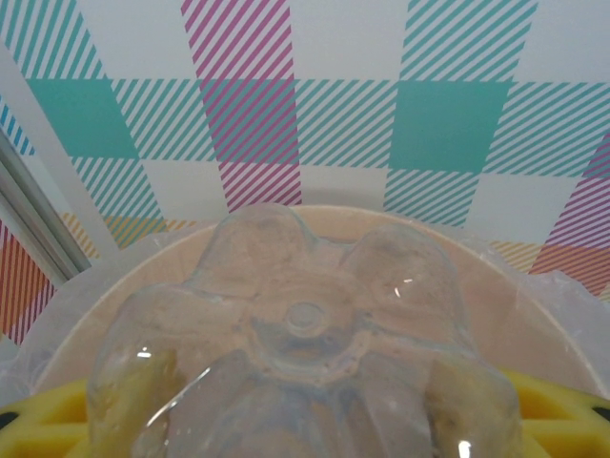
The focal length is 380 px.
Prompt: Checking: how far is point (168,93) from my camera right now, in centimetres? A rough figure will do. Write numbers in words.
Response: thirty-four centimetres

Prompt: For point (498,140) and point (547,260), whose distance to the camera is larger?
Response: point (547,260)

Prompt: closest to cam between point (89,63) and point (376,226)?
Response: point (376,226)

